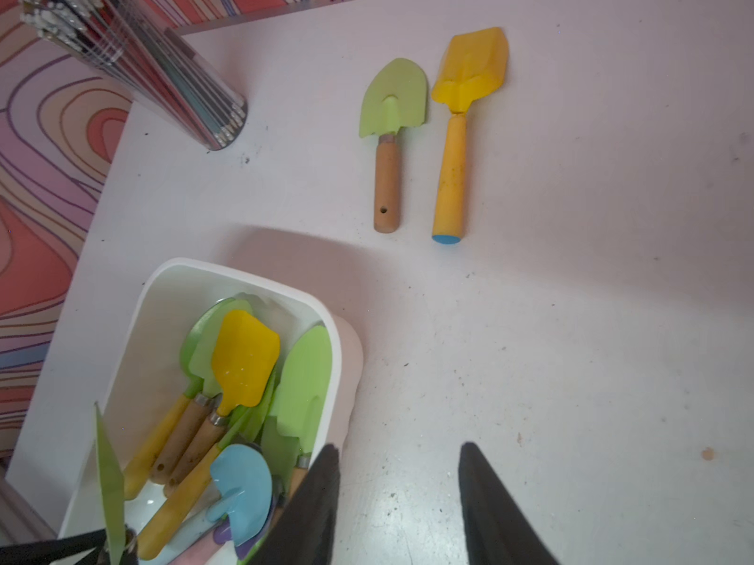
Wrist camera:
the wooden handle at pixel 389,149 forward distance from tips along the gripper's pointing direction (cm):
26.1
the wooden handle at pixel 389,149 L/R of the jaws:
left
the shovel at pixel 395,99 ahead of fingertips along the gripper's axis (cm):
30.2
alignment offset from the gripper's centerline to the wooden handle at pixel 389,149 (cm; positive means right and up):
[-1.0, 5.8]
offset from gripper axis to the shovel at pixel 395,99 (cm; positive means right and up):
[-0.5, 10.0]
